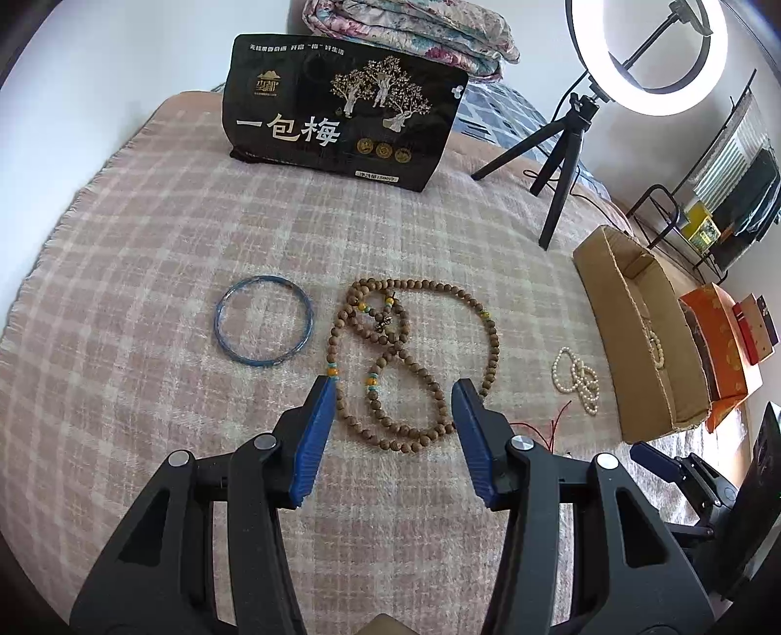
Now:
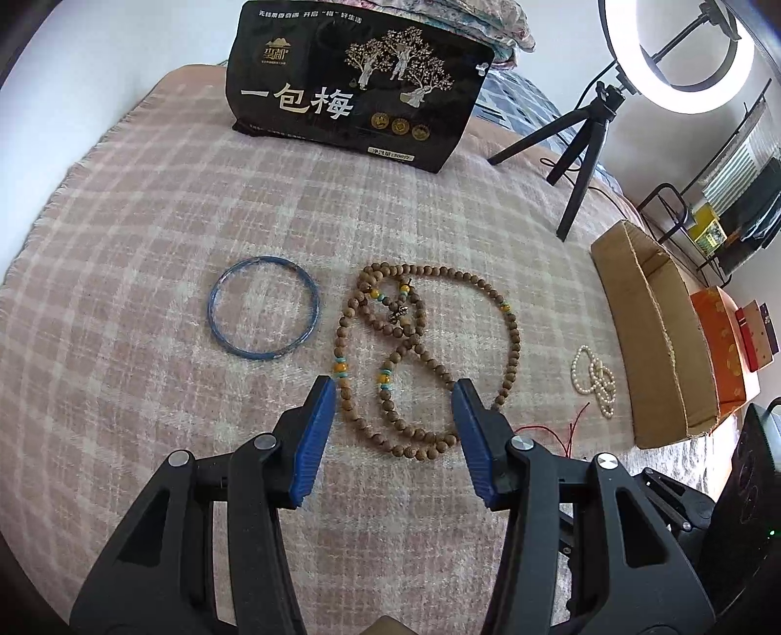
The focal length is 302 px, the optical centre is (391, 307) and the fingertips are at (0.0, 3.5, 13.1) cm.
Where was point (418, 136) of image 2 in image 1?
[400, 159]
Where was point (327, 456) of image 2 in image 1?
[324, 452]
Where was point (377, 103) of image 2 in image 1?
[361, 130]
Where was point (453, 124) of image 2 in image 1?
[432, 146]
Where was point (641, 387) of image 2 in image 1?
[625, 385]
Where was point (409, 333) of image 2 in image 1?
[394, 340]
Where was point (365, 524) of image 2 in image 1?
[357, 512]
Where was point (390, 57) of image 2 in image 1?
[371, 86]
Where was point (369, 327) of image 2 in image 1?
[357, 336]
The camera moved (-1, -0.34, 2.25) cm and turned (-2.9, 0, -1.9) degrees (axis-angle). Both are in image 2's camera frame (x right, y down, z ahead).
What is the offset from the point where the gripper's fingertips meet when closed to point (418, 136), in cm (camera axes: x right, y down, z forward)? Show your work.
Match in image 1: (400, 159)
Lens distortion: too large to triangulate
Depth ≈ 24.9 cm
Right of the camera ≈ 2.5 cm
Down from the camera ≈ -16.0 cm
From the fingertips = (right, down, depth) − fingertips = (2.5, -16.0, 24.9) − (0.0, 3.5, 13.1) = (2.5, -19.5, 11.8) cm
Between the fingers? no
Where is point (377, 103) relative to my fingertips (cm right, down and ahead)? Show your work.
Match in image 1: (361, 130)
Lens distortion: large, but it mostly cancels out here
Corrected for the turn = (361, 130) rotated by (2.9, 0, 1.9) degrees = (366, 108)
Parallax in x = 366 − 377 = -11 px
Pixels from centre = 366 − 391 = -25 px
Depth = (focal length × move right − pixels from centre × move ahead) / parallax = (302 × (-1) − (-25) × 2.25) / (-11) = (-302 − (-56.25)) / (-11) = -245.75 / (-11) = 22.3 cm
Right of the camera ≈ -1.3 cm
Down from the camera ≈ -18.1 cm
From the fingertips = (right, down, depth) − fingertips = (-1.3, -18.1, 22.3) − (0.0, 3.5, 13.1) = (-1.3, -21.6, 9.2) cm
Between the fingers? no
